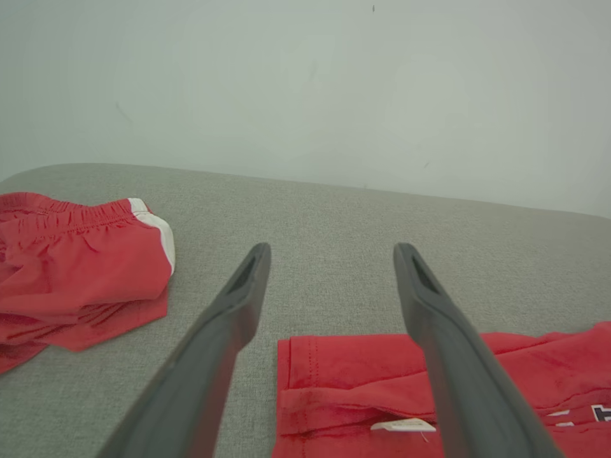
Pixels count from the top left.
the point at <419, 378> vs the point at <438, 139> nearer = point at <419, 378>
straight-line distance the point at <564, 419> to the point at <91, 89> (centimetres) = 71
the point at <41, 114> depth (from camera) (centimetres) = 53
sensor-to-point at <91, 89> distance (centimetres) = 51
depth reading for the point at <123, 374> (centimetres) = 19
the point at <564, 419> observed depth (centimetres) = 20
